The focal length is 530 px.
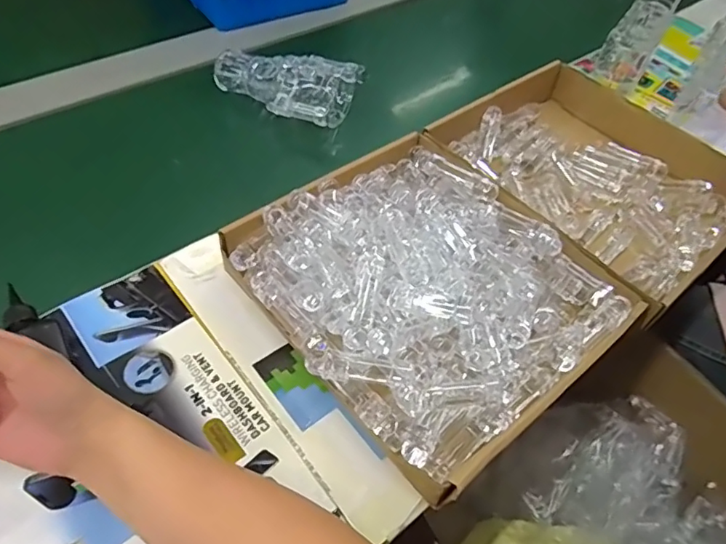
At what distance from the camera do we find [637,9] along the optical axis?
723 mm

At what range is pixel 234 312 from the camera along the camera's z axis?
1.655 feet

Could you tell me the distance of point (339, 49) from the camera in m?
0.836

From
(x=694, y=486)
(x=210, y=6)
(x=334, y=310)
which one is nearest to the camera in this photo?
(x=334, y=310)

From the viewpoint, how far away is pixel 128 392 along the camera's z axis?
44.2 cm

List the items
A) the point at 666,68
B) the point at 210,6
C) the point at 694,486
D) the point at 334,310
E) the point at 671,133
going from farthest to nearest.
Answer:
the point at 666,68 → the point at 210,6 → the point at 671,133 → the point at 694,486 → the point at 334,310

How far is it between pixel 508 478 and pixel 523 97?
503mm

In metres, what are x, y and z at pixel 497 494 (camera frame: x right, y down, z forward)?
(0.167, 0.276, 0.662)

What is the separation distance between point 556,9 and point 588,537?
2.794ft

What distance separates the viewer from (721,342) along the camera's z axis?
0.684 m

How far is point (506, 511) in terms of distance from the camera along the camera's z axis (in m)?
0.647

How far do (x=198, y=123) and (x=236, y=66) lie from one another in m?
0.091

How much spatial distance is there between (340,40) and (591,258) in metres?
0.550

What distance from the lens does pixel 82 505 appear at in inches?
15.26

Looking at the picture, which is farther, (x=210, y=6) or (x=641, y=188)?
(x=210, y=6)

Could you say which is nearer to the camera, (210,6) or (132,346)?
(132,346)

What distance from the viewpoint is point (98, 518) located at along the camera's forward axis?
1.261ft

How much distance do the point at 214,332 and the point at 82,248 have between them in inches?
10.65

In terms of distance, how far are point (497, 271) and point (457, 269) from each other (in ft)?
0.136

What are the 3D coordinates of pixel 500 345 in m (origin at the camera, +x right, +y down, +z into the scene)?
(0.114, 0.061, 0.445)

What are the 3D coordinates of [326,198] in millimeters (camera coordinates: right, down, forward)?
(-35, -72, 523)

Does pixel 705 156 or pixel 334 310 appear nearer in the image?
pixel 334 310

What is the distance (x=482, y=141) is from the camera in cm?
65.6
